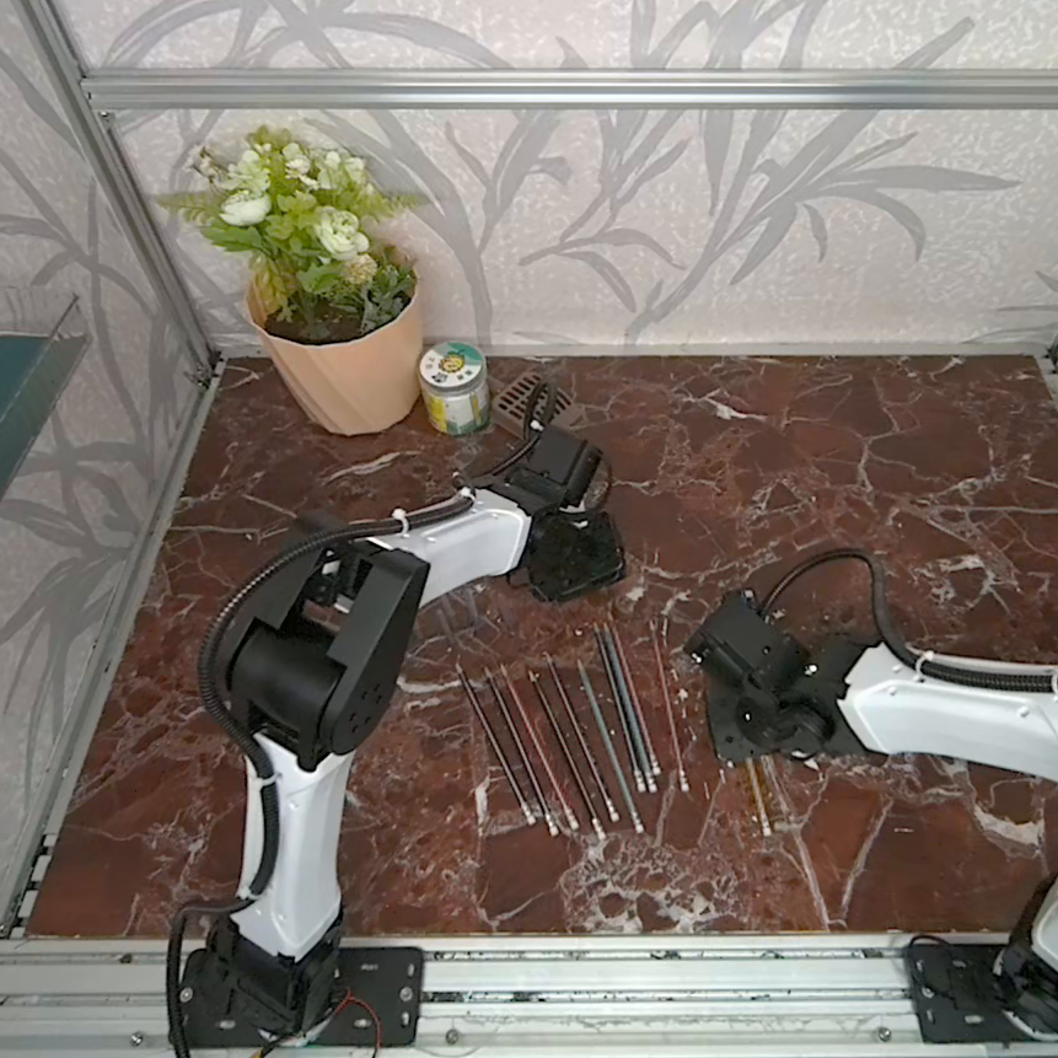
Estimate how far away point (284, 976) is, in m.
0.630
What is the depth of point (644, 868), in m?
0.818
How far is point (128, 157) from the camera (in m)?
1.021
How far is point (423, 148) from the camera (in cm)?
103.9
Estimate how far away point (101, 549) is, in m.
1.040
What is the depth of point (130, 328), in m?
1.102
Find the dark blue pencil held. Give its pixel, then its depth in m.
(498, 701), 0.914 m
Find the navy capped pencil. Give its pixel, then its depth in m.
(639, 782), 0.862 m
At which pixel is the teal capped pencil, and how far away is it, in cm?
(596, 707), 91.1 cm
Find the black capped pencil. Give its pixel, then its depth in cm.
(568, 753), 88.0 cm
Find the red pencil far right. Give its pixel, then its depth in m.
(660, 654), 0.948 m
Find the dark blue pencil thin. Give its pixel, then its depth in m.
(463, 677), 0.932 m
